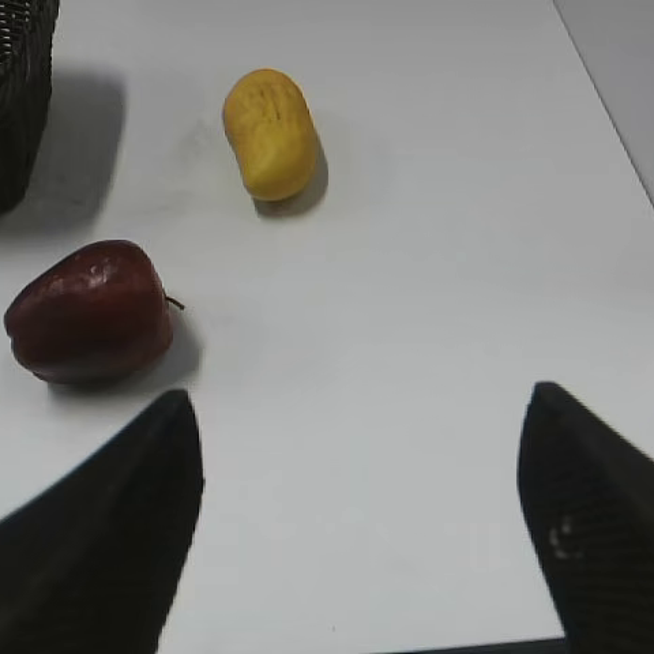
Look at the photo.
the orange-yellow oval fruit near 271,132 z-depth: 47 cm
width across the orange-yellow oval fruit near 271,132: 6 cm
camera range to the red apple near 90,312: 35 cm
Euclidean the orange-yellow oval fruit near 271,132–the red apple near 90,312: 19 cm
